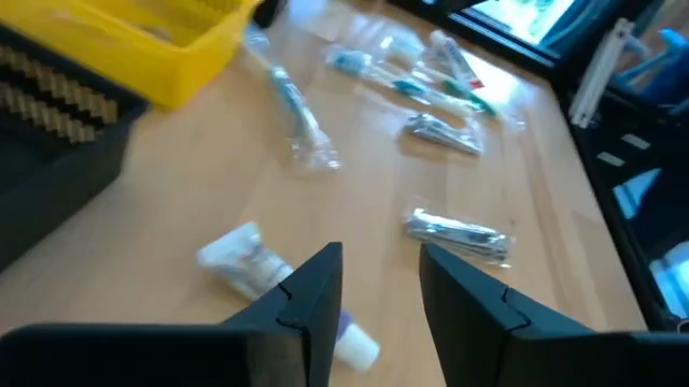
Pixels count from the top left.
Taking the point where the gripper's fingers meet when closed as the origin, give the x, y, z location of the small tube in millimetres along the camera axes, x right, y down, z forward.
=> -59, 13, 61
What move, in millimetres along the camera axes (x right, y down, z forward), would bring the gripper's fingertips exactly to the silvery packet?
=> 70, 8, 143
